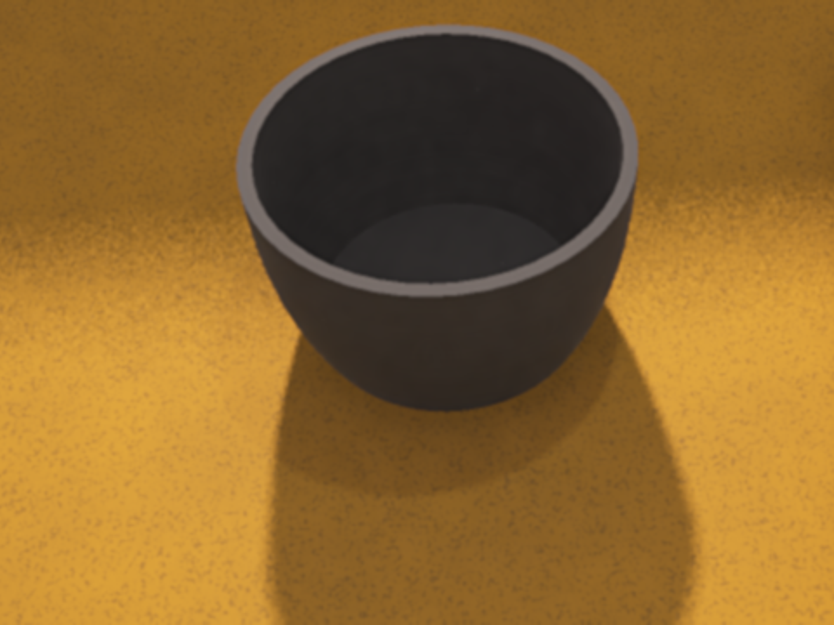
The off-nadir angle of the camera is 41 degrees.
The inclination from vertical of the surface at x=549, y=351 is 13 degrees.
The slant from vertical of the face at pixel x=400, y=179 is 18 degrees.
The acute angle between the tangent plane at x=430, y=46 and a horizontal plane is 89 degrees.
